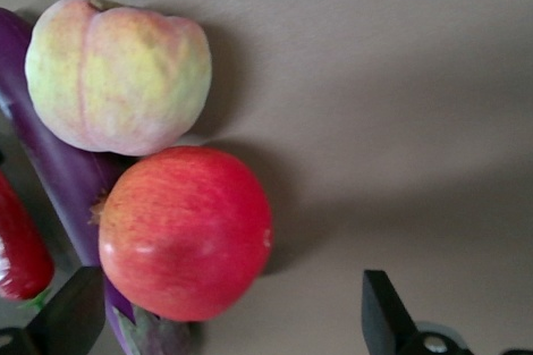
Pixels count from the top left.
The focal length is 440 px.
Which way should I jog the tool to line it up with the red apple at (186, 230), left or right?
left
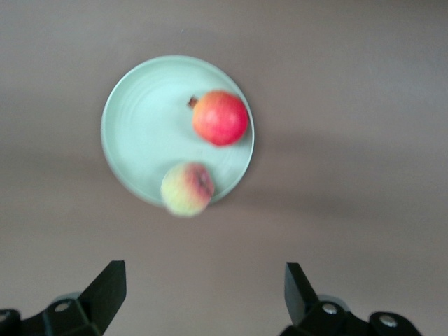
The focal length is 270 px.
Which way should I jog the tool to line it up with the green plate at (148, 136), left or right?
left
